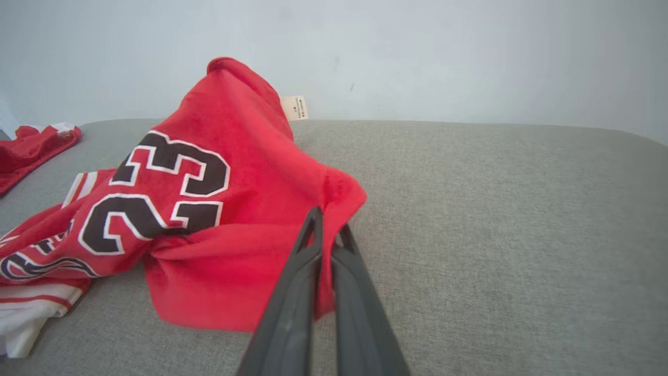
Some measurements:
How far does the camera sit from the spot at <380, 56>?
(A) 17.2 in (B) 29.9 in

(A)

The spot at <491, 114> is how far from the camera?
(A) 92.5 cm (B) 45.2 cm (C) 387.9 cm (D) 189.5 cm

(B)

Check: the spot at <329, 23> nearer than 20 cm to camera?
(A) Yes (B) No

(B)

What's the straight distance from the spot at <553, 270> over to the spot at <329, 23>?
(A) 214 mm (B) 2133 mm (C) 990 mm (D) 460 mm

(D)

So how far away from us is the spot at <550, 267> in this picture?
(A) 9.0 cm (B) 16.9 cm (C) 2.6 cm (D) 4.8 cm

(B)

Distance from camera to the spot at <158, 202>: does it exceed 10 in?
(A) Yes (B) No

(B)

